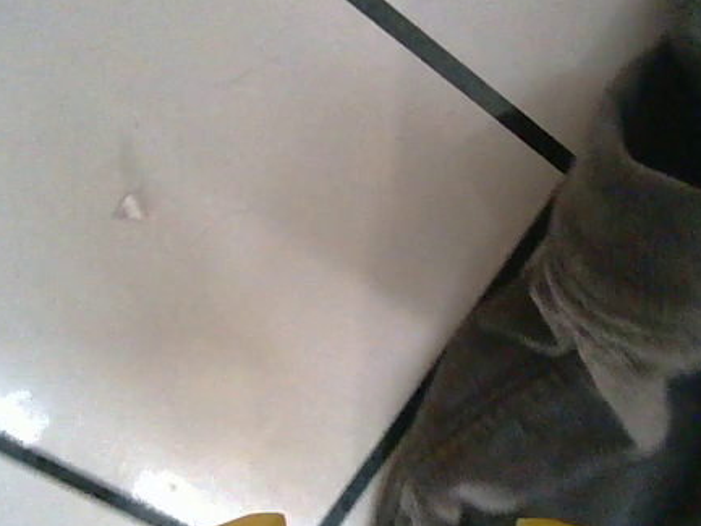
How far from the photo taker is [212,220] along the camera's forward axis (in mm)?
114

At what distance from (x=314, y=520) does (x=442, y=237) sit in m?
0.061

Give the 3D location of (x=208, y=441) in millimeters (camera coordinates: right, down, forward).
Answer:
(-27, 34, 120)

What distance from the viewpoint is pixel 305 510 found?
0.407ft

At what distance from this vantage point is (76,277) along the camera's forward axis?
0.371ft

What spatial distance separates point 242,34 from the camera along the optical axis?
110 millimetres

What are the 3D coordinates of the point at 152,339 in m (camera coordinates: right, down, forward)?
(-0.035, 0.014, 0.116)

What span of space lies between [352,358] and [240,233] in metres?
0.031

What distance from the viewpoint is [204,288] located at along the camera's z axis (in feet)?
0.379

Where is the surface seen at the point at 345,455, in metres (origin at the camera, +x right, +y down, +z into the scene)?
(-0.001, 0.038, 0.123)

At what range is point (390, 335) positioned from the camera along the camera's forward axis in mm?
121

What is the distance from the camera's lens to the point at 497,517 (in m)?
0.118

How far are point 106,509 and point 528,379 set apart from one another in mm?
82

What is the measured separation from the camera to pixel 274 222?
115 mm

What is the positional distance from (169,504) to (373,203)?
0.226 feet

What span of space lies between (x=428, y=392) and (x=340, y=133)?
0.166 feet

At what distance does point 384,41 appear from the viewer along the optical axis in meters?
0.113

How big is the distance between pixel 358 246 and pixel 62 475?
0.225ft
